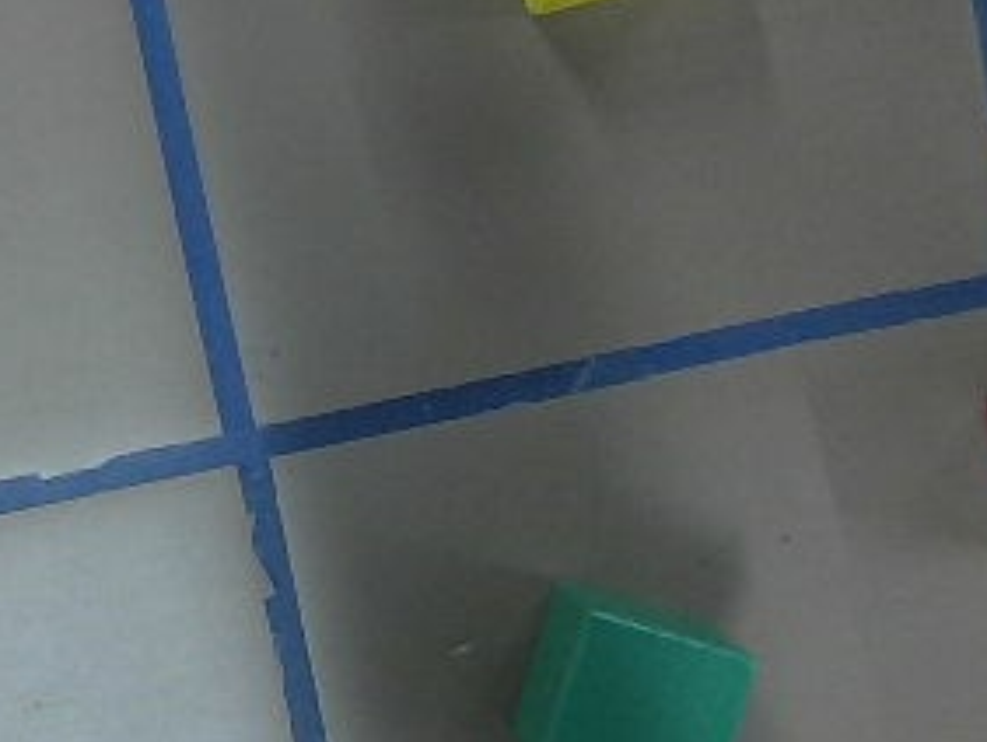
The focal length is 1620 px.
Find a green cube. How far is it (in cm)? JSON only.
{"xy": [635, 701], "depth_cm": 44.2}
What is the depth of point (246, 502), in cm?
48.9
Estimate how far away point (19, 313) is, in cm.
48.5
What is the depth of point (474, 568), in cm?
49.0
